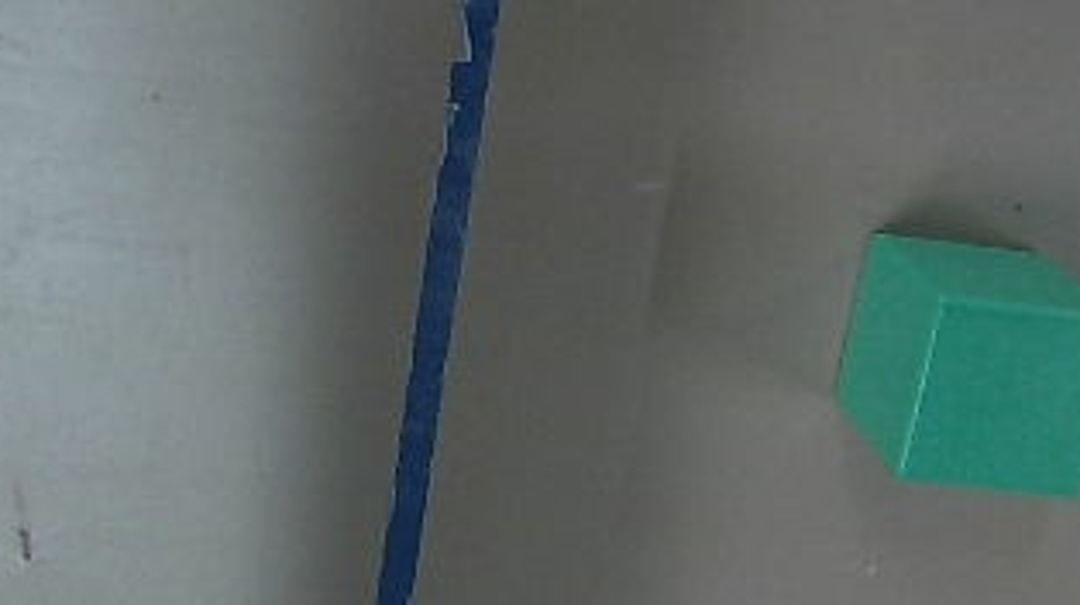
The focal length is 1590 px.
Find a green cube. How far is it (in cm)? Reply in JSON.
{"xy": [975, 362], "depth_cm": 38.4}
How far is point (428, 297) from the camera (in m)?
0.43
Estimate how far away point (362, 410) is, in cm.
43.4
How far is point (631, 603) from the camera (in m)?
0.45
